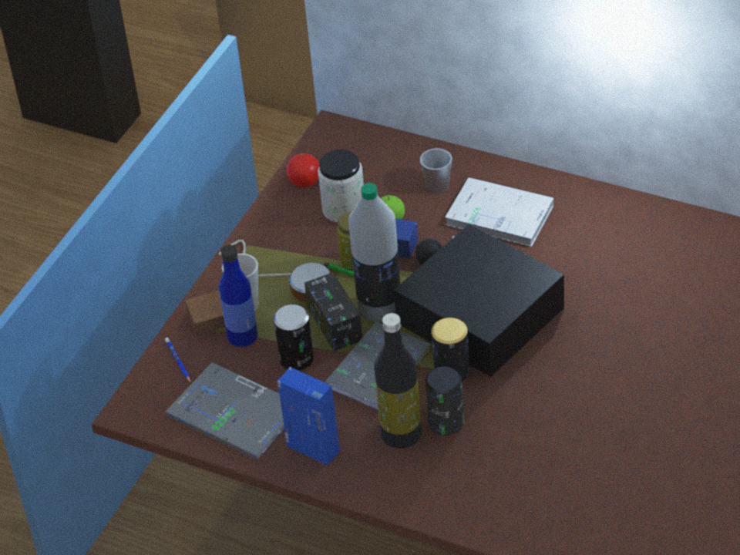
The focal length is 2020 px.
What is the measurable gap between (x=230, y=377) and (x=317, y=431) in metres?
0.287

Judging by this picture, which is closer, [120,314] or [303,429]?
[303,429]

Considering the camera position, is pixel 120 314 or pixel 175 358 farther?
pixel 120 314

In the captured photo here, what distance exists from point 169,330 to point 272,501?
2.138 feet

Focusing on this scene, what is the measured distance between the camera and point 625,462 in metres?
3.642

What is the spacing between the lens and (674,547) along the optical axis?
11.478 feet

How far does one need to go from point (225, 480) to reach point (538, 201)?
0.979m

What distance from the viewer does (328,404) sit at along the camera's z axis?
11.799 feet

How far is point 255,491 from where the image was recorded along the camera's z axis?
4.471m

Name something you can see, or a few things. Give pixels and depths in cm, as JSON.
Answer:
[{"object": "pencil", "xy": [339, 269], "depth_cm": 403.0}, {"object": "box", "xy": [206, 312], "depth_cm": 393.5}]

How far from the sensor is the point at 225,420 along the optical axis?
12.344ft

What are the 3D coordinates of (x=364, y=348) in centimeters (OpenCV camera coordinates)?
(-1.1, 13.5, 386.4)

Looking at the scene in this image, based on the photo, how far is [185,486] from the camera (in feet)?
14.744

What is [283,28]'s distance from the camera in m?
5.186

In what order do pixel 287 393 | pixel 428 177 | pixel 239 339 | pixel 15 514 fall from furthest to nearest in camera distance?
pixel 15 514 > pixel 428 177 > pixel 239 339 > pixel 287 393

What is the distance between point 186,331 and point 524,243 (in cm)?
70.1

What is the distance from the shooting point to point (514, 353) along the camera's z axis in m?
3.842

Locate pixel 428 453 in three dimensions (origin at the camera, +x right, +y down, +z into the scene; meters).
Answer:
(0.106, 0.322, 3.687)
